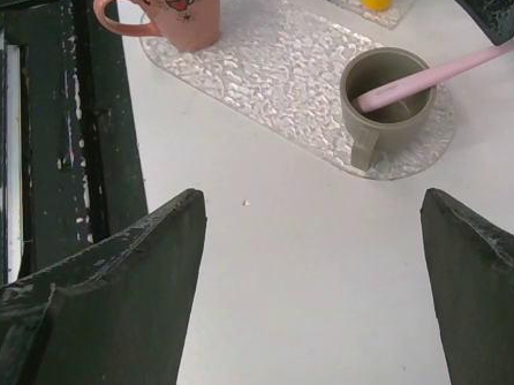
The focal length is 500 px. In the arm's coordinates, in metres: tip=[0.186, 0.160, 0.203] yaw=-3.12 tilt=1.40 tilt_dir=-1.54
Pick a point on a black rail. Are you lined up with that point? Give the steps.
Black rail: pixel (45, 97)
Spot straight below the gripper: (331, 317)
Error right in the picture ≈ -0.236 m
Error up in the picture ≈ 0.175 m
Picture right, in the arm's axes = (cos(yaw), sin(yaw)) = (cos(-3.12), sin(-3.12)) = (-1.000, -0.022)
Picture up, in the arm's axes = (-sin(yaw), cos(yaw)) = (0.022, -1.000)
Move = error right × picture right + error up × picture up = -0.236 × (-1.000, -0.022) + 0.175 × (0.022, -1.000) = (0.240, -0.170) m
Goal = tip + move = (0.186, 0.160) + (0.240, -0.170) = (0.426, -0.010) m
Length of the move = √(0.240² + (-0.170)²) = 0.294 m
Lined up (within 0.02 m)? 0.294 ≥ 0.02, so no
